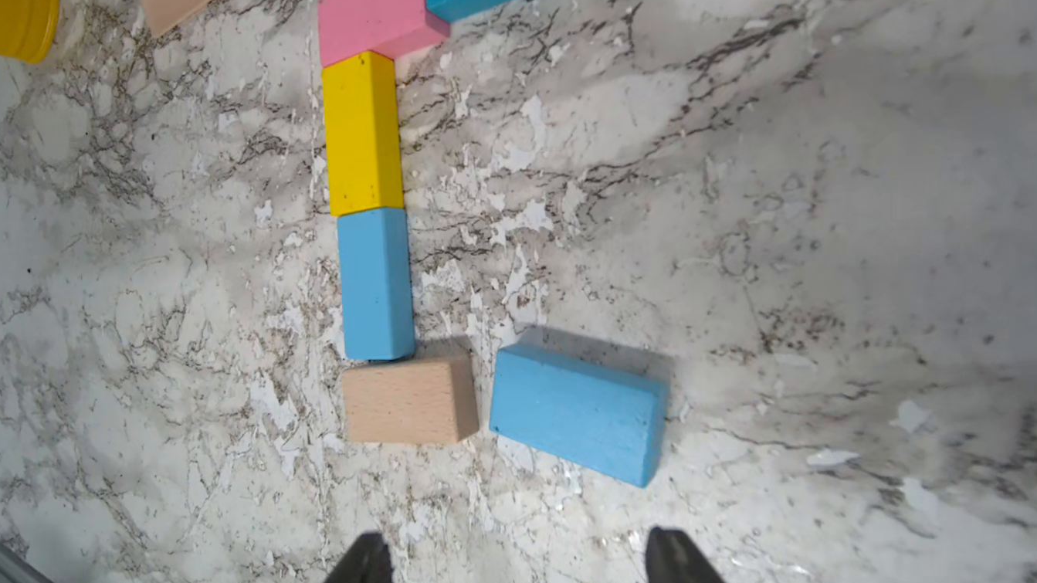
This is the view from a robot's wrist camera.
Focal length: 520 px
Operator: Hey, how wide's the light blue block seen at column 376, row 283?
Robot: About 1.2 inches
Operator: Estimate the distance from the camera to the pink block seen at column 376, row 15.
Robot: About 8.2 inches
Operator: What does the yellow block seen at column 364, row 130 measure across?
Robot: About 1.3 inches
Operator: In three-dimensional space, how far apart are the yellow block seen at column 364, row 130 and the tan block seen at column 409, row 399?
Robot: About 4.1 inches
